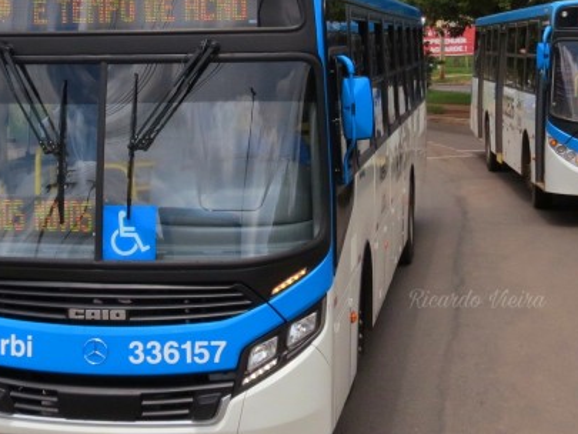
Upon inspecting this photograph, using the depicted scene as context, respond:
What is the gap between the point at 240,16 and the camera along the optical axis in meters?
5.01

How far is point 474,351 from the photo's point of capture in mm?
8002

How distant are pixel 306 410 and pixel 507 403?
7.36 ft

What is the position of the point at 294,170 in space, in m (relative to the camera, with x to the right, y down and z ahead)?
(0.03, -0.23, 5.01)

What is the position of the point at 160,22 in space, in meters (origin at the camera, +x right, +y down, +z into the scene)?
(-0.63, -0.96, 5.03)

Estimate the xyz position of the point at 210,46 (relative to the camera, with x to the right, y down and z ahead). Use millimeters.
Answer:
(-378, -822, 4933)

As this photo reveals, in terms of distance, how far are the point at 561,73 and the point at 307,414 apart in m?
9.29

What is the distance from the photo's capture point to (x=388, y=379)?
24.0 ft

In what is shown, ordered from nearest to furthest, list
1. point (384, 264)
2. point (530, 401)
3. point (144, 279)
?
1. point (144, 279)
2. point (530, 401)
3. point (384, 264)

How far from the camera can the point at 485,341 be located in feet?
27.2

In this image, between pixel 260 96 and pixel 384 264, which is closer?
pixel 260 96

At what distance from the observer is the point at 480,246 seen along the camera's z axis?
12391 millimetres

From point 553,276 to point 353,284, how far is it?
5.18 meters

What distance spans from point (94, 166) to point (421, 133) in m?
8.99

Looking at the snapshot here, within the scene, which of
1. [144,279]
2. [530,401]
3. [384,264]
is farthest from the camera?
[384,264]

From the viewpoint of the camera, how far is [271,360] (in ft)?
16.1

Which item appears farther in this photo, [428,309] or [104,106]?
[428,309]

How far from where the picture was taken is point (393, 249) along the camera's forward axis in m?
9.05

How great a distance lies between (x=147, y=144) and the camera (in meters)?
4.91

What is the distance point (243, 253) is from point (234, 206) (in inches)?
9.3

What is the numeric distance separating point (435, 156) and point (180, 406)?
63.6 ft

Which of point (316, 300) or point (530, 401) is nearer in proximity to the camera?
point (316, 300)

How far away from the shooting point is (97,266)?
483cm
